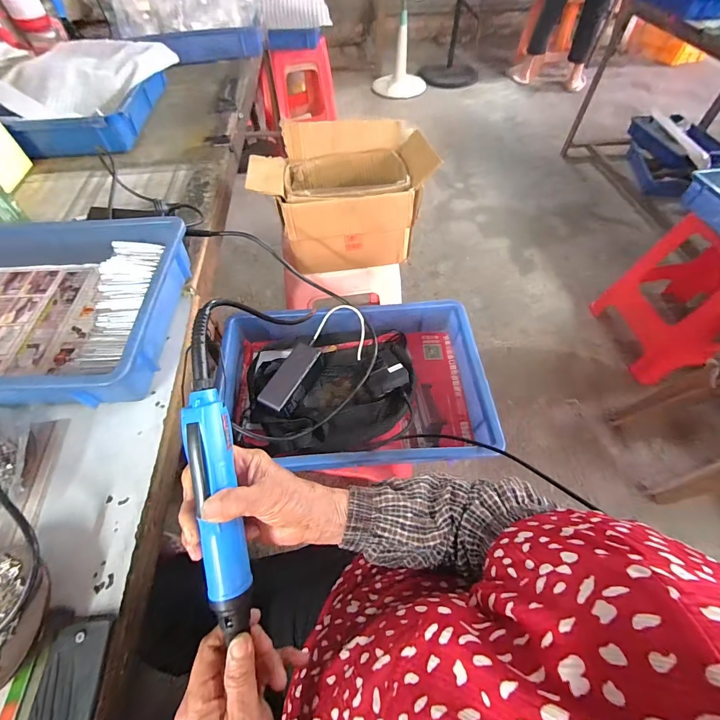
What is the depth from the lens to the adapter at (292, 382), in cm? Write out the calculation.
Edge pixels: (314, 347), (267, 409)
Real span across the line of sight ~ 13.4 cm
Apparent span = sqrt((314 - 267)**2 + (409 - 347)**2) = 78 px
Focal length ~ 350 px
Distance = focal length * real span / apparent span = 350 * 13.4 / 78 = 60.1 cm
